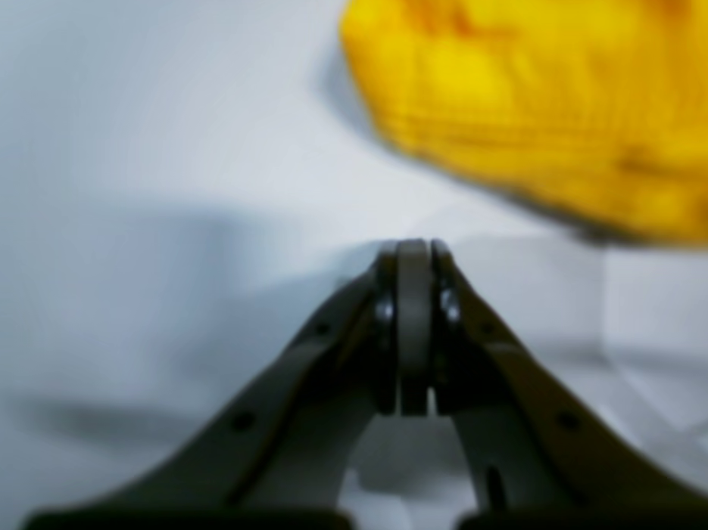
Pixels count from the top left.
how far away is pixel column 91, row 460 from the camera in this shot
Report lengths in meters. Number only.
0.190

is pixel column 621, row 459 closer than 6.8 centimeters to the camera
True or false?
True

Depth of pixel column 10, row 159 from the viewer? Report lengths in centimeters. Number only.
14.9

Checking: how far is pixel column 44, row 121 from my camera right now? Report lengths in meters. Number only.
0.144

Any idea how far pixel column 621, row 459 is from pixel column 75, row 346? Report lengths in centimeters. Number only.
18.6

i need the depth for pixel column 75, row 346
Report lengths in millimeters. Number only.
171

